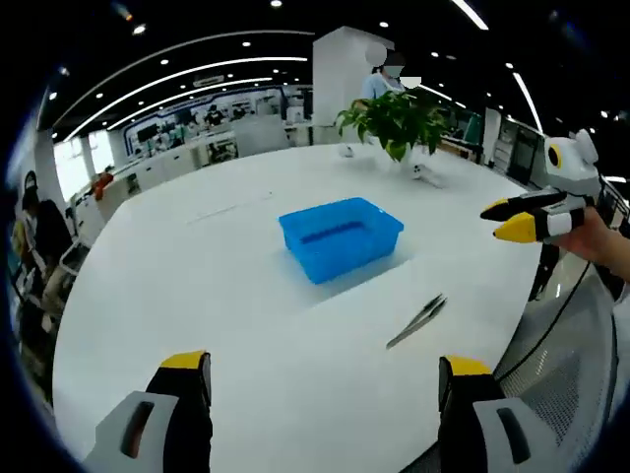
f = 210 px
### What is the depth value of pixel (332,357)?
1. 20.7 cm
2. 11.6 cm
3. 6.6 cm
1

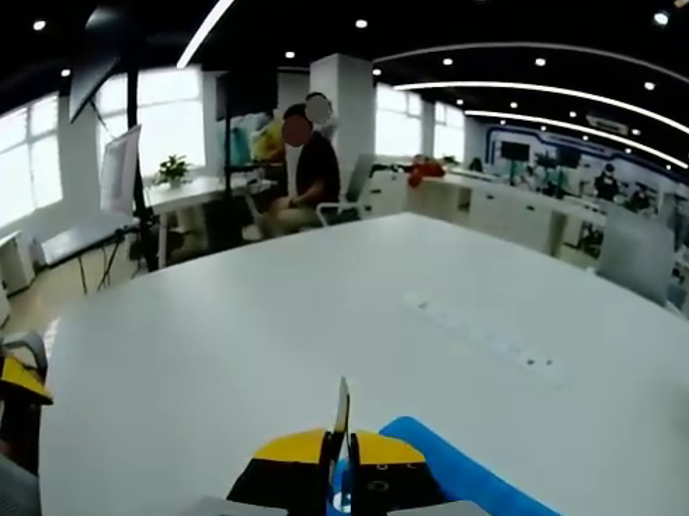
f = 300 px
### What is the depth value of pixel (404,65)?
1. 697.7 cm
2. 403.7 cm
2

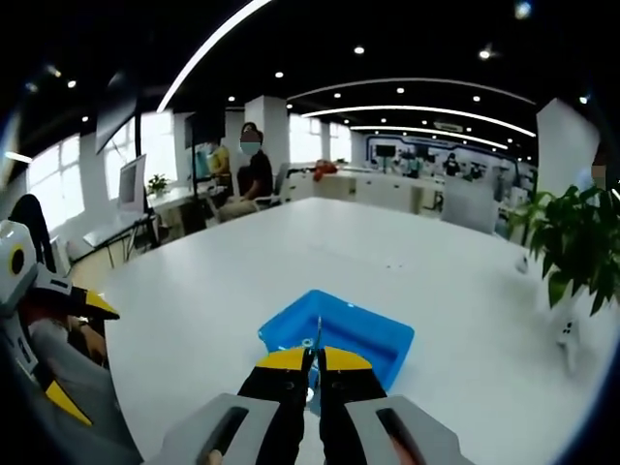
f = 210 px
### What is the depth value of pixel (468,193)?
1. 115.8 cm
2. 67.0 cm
1

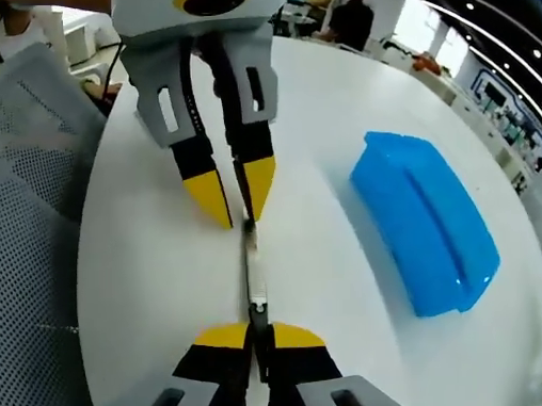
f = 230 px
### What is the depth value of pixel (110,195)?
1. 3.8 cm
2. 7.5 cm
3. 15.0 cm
3

